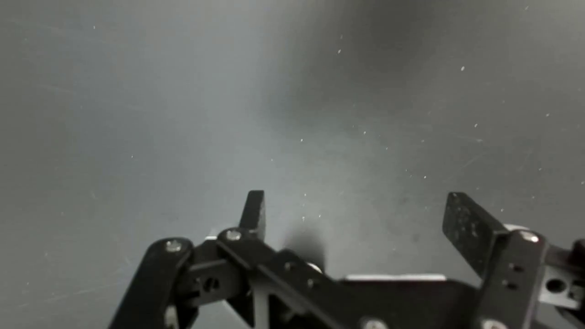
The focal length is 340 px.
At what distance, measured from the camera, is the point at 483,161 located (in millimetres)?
352

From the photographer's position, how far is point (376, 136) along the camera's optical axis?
0.346 meters

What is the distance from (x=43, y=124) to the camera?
1.141 feet

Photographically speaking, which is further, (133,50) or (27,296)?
(27,296)

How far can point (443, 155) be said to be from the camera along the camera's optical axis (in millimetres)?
351

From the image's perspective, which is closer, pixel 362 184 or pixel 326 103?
pixel 326 103

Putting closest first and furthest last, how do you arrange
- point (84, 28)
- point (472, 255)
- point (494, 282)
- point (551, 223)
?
1. point (494, 282)
2. point (472, 255)
3. point (84, 28)
4. point (551, 223)

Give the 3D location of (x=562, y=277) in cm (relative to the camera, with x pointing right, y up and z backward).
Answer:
(8.9, -3.7, -11.1)

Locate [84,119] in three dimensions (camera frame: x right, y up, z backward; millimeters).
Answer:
(-216, 48, -346)

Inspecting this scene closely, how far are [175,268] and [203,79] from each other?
269 mm

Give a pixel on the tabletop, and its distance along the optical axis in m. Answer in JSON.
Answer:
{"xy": [338, 151], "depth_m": 0.351}

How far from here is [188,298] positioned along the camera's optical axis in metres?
0.111

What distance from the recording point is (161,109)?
341 mm

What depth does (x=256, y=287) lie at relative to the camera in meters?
0.096

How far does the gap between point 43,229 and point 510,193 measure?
1.712 feet

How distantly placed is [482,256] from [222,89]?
274 millimetres

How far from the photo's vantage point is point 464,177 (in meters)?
0.357

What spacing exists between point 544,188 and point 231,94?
1.132 ft
